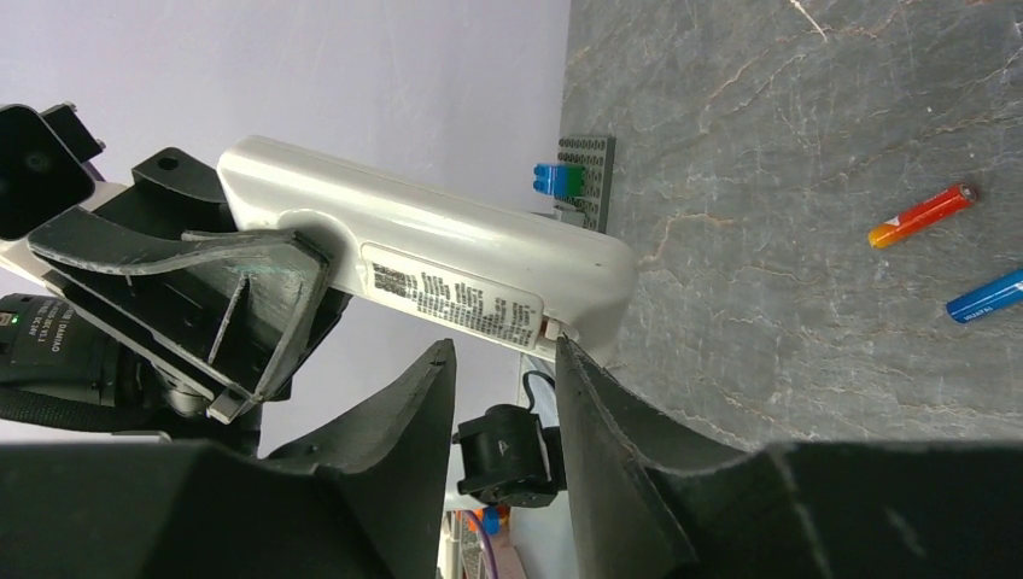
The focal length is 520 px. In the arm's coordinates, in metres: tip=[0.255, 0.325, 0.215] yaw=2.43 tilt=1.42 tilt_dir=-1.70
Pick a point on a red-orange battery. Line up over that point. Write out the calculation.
Red-orange battery: at (957, 198)
Spot straight below the gripper: (609, 349)
Gap right in the picture: about -0.005 m, ignoring height (the point only appears right of the landing spot because of the viewpoint)
Gap up in the picture: about 0.059 m
Picture right, in the arm's axes = (cos(yaw), sin(yaw)) = (cos(2.43), sin(2.43)) = (-0.757, 0.653)
Picture up, in the arm's axes = (-sin(yaw), cos(yaw)) = (-0.653, -0.757)
Move = gap right * picture right + gap up * picture up = -0.005 * (-0.757, 0.653) + 0.059 * (-0.653, -0.757) = (-0.035, -0.048) m
New position = tip + move = (0.255, 0.325) + (-0.035, -0.048) = (0.220, 0.277) m
Length of the move = sqrt((-0.035)^2 + (-0.048)^2) = 0.059 m
Already lined up (within 0.02 m)? 0.059 >= 0.02, so no
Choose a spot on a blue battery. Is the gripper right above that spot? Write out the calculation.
Blue battery: at (999, 294)
Spot straight below the gripper: (609, 349)
Gap right in the picture: about 0.005 m
Gap up in the picture: about 0.019 m
Picture right, in the arm's axes = (cos(yaw), sin(yaw)) = (cos(2.43), sin(2.43)) = (-0.757, 0.653)
Picture up, in the arm's axes = (-sin(yaw), cos(yaw)) = (-0.653, -0.757)
Move = gap right * picture right + gap up * picture up = 0.005 * (-0.757, 0.653) + 0.019 * (-0.653, -0.757) = (-0.016, -0.011) m
New position = tip + move = (0.255, 0.325) + (-0.016, -0.011) = (0.239, 0.314) m
Length of the move = sqrt((-0.016)^2 + (-0.011)^2) = 0.019 m
Lined up (within 0.02 m)? 0.019 < 0.02, so yes
